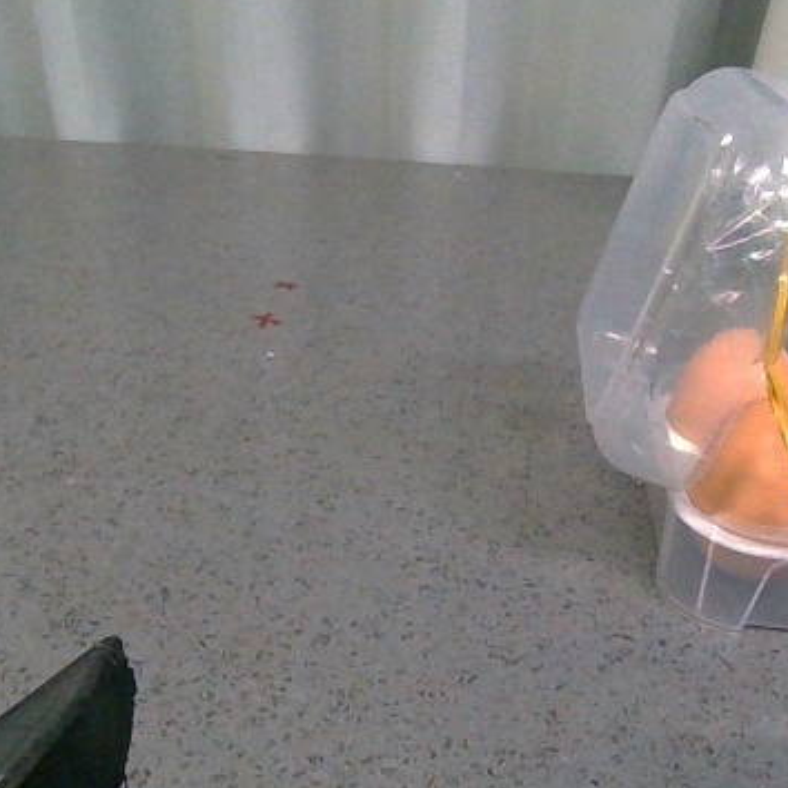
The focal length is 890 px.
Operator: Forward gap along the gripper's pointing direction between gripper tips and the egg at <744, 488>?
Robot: 5.3 inches
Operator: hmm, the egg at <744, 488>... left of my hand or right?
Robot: right
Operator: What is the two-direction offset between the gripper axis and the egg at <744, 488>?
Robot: right by 3.2 inches / down by 2.1 inches
